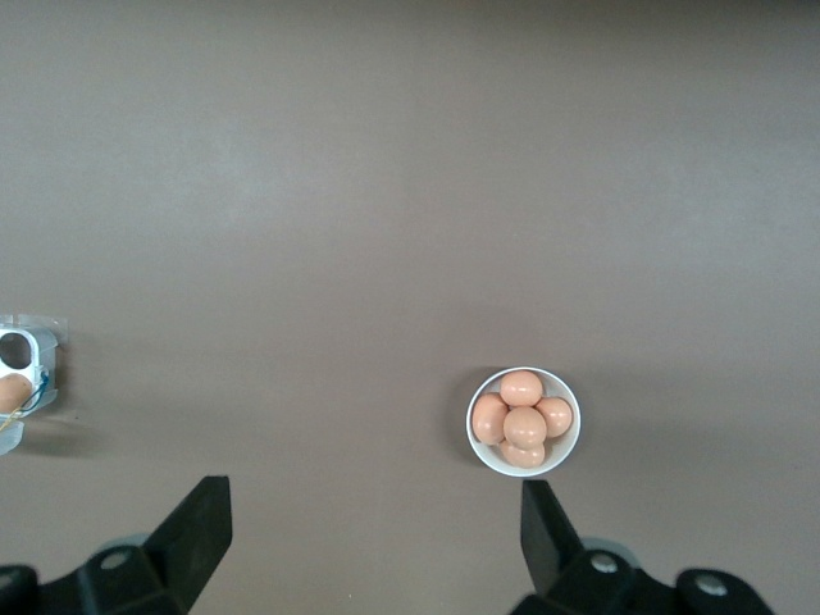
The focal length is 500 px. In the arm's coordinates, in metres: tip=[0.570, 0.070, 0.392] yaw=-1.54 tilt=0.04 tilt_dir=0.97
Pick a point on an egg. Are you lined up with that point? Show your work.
Egg: at (491, 409)
Where the gripper would land: (412, 331)
Error right in the picture ≈ 0.082 m
Error up in the picture ≈ -0.076 m
Picture right, in the arm's axes = (cos(yaw), sin(yaw)) = (cos(-1.54), sin(-1.54)) = (0.031, -1.000)
Picture up, in the arm's axes = (-sin(yaw), cos(yaw)) = (1.000, 0.031)
Move = error right × picture right + error up × picture up = 0.082 × (0.031, -1.000) + (-0.076) × (1.000, 0.031) = (-0.073, -0.084) m
New position = tip + move = (0.570, 0.070) + (-0.073, -0.084) = (0.497, -0.014) m
Length of the move = √((-0.073)² + (-0.084)²) = 0.111 m
Lined up (within 0.02 m)? 0.111 ≥ 0.02, so no
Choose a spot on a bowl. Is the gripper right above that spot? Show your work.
Bowl: at (556, 387)
Where the gripper would land: (412, 331)
Error right in the picture ≈ 0.153 m
Error up in the picture ≈ -0.058 m
Picture right, in the arm's axes = (cos(yaw), sin(yaw)) = (cos(-1.54), sin(-1.54)) = (0.031, -1.000)
Picture up, in the arm's axes = (-sin(yaw), cos(yaw)) = (1.000, 0.031)
Move = error right × picture right + error up × picture up = 0.153 × (0.031, -1.000) + (-0.058) × (1.000, 0.031) = (-0.053, -0.155) m
New position = tip + move = (0.570, 0.070) + (-0.053, -0.155) = (0.517, -0.085) m
Length of the move = √((-0.053)² + (-0.155)²) = 0.164 m
Lined up (within 0.02 m)? 0.164 ≥ 0.02, so no
